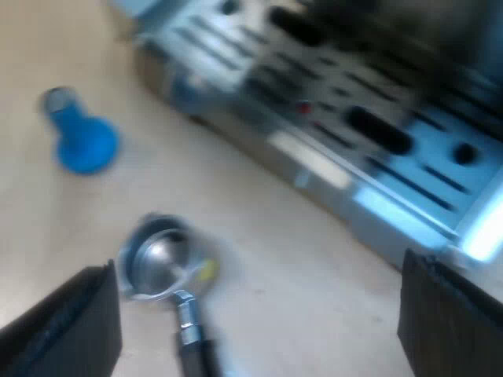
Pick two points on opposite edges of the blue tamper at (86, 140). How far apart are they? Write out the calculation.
Physical size ~ 7.4 cm
Opposite edges: (69, 89), (97, 173)
Apparent size = sqrt((97 - 69)**2 + (173 - 89)**2) = 89 px
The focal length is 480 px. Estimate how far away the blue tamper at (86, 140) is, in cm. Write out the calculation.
Distance = focal length * physical size / apparent size = 480 * 7.4 / 89 = 39.9 cm
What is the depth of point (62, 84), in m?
0.445
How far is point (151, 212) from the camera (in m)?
0.384
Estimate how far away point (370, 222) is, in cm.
32.0
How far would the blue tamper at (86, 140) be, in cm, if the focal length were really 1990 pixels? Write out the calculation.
Distance = focal length * physical size / apparent size = 1990 * 7.4 / 89 = 165.5 cm
